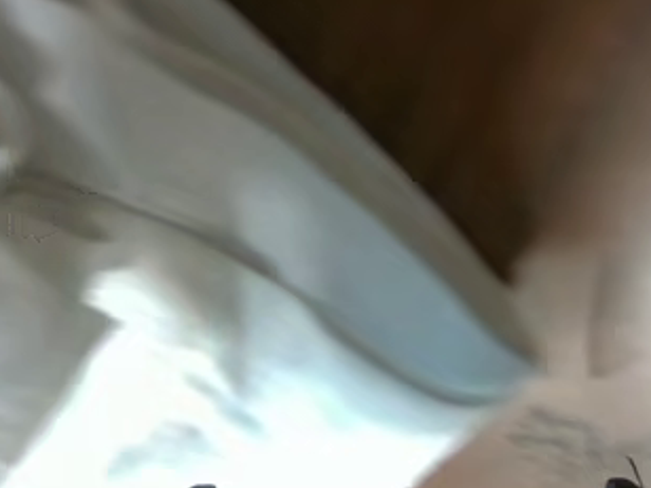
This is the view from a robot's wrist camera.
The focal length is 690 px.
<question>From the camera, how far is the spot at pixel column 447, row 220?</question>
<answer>approx. 103 mm</answer>
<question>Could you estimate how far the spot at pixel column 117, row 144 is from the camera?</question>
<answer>approx. 105 mm</answer>
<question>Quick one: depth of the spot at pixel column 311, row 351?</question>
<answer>approx. 109 mm</answer>
